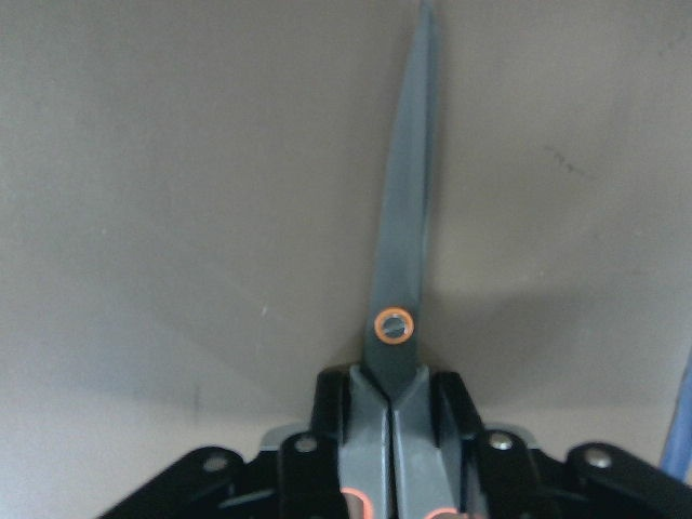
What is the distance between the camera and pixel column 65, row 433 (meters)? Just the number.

0.156

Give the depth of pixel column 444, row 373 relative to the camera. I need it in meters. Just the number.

0.155

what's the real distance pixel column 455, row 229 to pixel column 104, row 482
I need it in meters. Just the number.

0.138

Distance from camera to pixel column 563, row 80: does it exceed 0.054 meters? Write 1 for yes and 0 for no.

1

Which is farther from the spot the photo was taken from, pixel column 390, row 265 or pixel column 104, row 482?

pixel column 104, row 482

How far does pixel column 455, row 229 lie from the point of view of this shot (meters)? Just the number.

0.140

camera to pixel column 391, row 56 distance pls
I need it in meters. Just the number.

0.127

